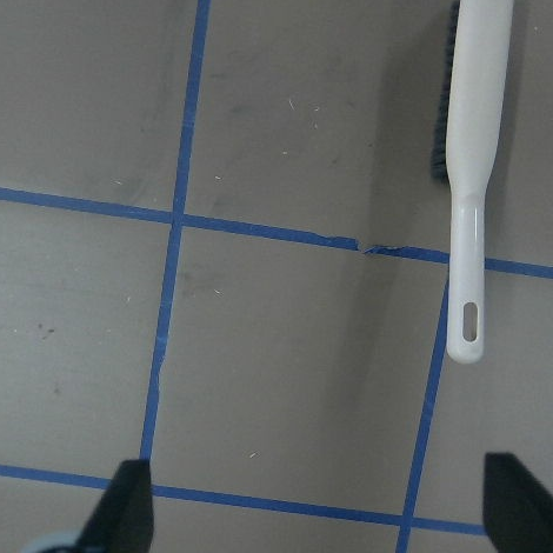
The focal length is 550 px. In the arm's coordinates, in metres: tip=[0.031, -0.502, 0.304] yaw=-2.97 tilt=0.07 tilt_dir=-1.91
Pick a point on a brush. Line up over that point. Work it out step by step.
Brush: at (467, 126)
Spot straight below the gripper: (278, 325)
Offset right in the picture ≈ 0.139 m
Offset up in the picture ≈ 0.151 m
Picture right, in the arm's axes = (cos(yaw), sin(yaw)) = (cos(-2.97), sin(-2.97)) = (-0.985, -0.171)
Picture up, in the arm's axes = (-sin(yaw), cos(yaw)) = (0.171, -0.985)
Move = offset right × picture right + offset up × picture up = 0.139 × (-0.985, -0.171) + 0.151 × (0.171, -0.985) = (-0.111, -0.173) m
New position = tip + move = (0.031, -0.502) + (-0.111, -0.173) = (-0.080, -0.675) m
Distance to move = √((-0.111)² + (-0.173)²) = 0.206 m
Lined up before moving (within 0.02 m)? 0.206 ≥ 0.02, so no
